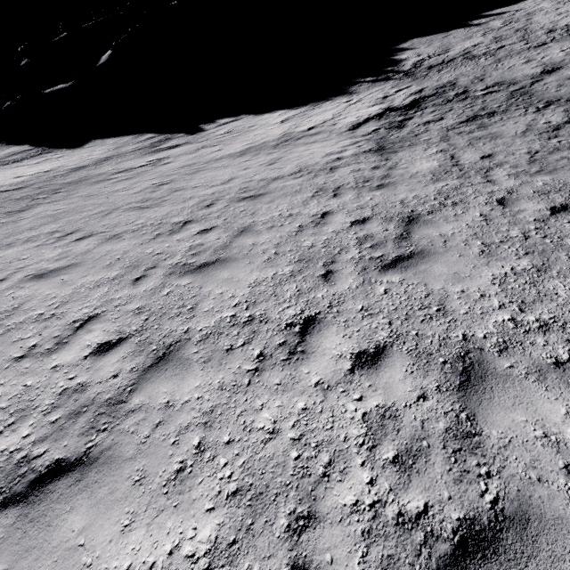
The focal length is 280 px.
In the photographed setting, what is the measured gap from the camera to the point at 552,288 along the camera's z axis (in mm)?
4320

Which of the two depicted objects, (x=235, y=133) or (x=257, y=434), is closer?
(x=257, y=434)

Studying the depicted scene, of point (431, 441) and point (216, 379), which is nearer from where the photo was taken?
point (431, 441)

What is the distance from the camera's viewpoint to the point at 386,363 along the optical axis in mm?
3660

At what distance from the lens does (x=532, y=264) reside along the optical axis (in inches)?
189

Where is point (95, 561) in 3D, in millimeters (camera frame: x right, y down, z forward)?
(-1630, 2382, 2455)

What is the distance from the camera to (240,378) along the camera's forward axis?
380 centimetres

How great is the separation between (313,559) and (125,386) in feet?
10.1

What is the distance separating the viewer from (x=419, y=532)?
231cm

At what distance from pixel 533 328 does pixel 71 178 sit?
21.8 m

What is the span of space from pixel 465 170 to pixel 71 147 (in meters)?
34.7

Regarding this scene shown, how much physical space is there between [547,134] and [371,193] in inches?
286

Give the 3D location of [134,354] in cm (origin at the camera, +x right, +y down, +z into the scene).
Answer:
(-234, 108, 445)

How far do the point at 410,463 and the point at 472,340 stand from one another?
6.29ft

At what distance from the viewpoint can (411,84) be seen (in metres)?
19.6

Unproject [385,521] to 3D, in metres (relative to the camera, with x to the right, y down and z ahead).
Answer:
(0.84, 1.99, 2.39)

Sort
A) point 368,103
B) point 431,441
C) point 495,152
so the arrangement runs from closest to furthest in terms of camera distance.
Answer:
point 431,441 < point 495,152 < point 368,103

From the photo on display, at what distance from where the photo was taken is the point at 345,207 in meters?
7.82

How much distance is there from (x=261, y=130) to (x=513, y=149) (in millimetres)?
14528

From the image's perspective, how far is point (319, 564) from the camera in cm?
223

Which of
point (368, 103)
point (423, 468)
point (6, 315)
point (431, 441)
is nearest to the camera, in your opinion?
point (423, 468)

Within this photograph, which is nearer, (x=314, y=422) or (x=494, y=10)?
(x=314, y=422)

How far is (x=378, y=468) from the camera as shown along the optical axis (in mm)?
2723
